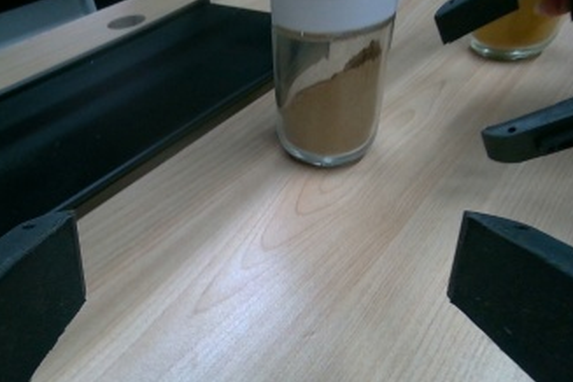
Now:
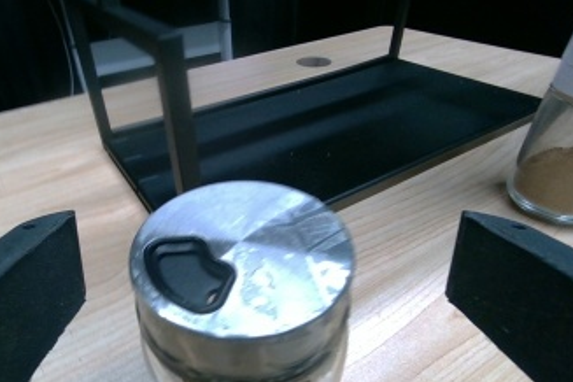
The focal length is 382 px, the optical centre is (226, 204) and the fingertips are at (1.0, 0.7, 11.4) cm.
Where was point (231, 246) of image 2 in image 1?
out of view
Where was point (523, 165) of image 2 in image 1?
[283, 111]
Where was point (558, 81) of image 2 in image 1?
[276, 16]
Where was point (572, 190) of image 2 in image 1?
[319, 129]
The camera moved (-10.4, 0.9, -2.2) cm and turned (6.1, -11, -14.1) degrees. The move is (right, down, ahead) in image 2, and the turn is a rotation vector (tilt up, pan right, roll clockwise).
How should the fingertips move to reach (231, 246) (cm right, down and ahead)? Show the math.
Same point in image 1: out of view, so can't triangulate
Depth ≈ 9.4 cm
Right of the camera = (x − centre x) × depth / focal length = (231 − 226) × 9.4 / 382 = 0.1 cm
Down from the camera = (y − centre y) × depth / focal length = (246 − 204) × 9.4 / 382 = 1.0 cm
Offset = (right, down, depth) − fingertips = (0.1, 1.0, 9.4) − (1.0, 0.7, 11.4) = (-0.9, 0.3, -2.0) cm
Is that point where the fingertips would close? yes
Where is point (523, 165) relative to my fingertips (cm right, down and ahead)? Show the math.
Same point in image 1: (283, 111)
Lens distortion: small
Without the rotation = (283, 111) rotated by (-6.1, 11, 14.1) degrees = (376, 175)
Disparity in x = 376 − 523 = -147 px
Pixels from centre = 376 − 226 = 150 px
Depth = (focal length × move right − pixels from centre × move ahead) / disparity = (382 × (-10.4) − 150 × (-2.2)) / (-147) = (-3972.8 − (-330)) / (-147) = -3642.8 / (-147) = 24.8 cm
Right of the camera ≈ 19.5 cm
Down from the camera ≈ -2.5 cm
Offset = (right, down, depth) − fingertips = (19.5, -2.5, 24.8) − (1.0, 0.7, 11.4) = (18.5, -3.2, 13.4) cm
Is that point where the fingertips would close? no
